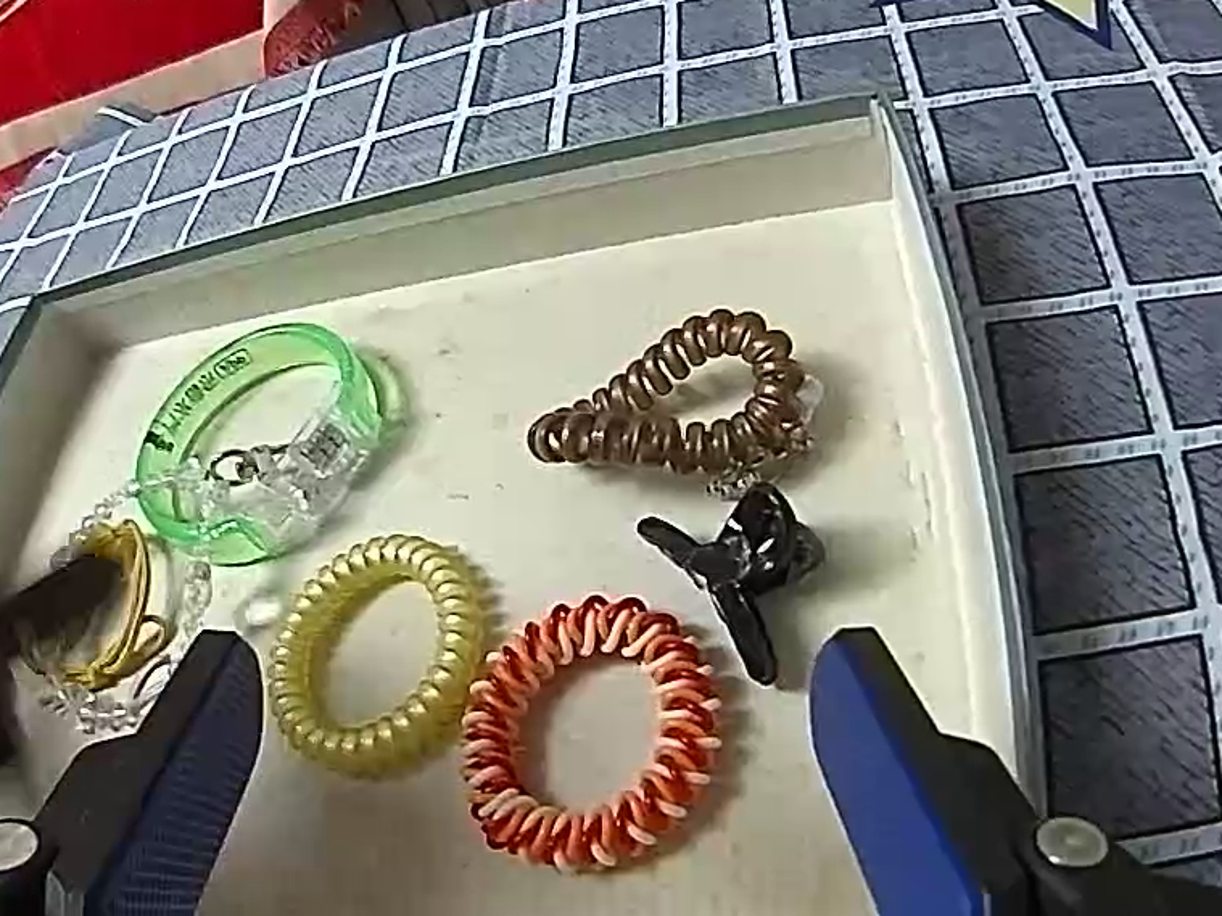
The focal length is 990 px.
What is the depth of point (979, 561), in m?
0.17
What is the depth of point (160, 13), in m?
0.97
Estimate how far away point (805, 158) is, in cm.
24.8
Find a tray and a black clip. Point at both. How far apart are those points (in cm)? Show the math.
Tray: pixel (358, 905), depth ≈ 18.5 cm
Black clip: pixel (760, 549), depth ≈ 18.7 cm
Offset across the image ≈ 11.1 cm
Depth offset = 18.7 - 18.5 = 0.2 cm
Total distance = √(offset across the image² + depth offset²) = √(11.1² + 0.2²) = 11.1 cm
